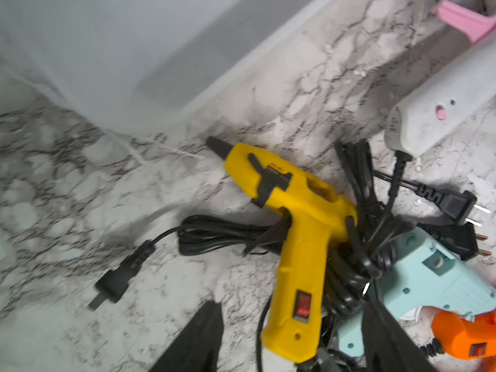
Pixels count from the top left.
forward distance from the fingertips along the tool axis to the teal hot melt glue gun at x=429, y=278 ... 7 centimetres.
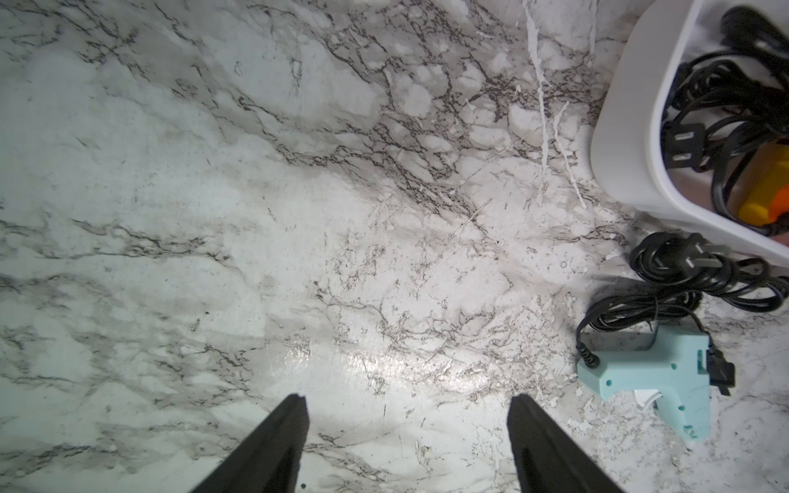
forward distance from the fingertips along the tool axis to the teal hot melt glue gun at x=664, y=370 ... 9 centimetres.
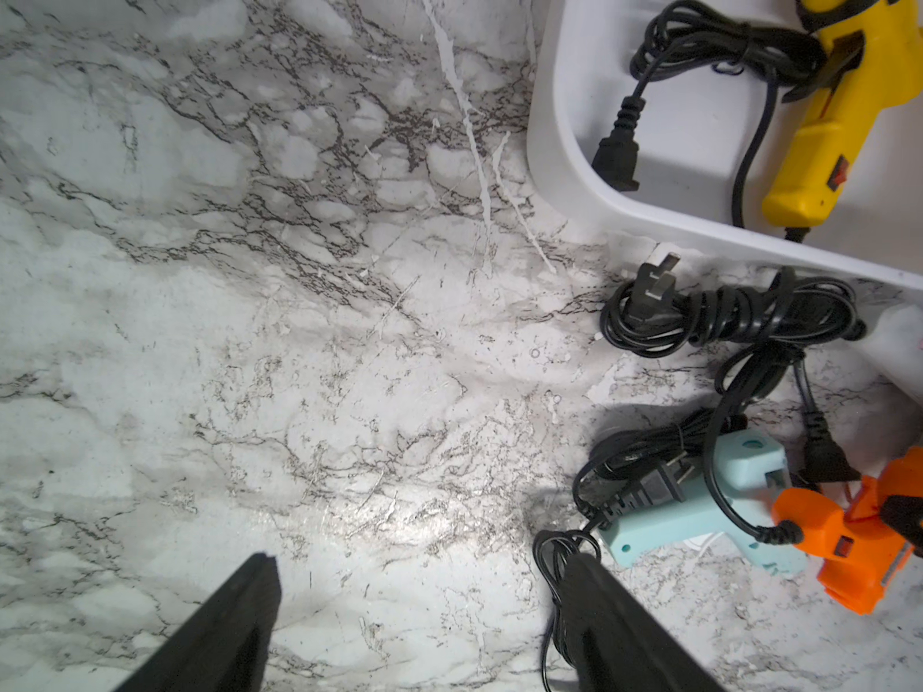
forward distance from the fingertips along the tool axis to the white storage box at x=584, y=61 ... 20 centimetres.
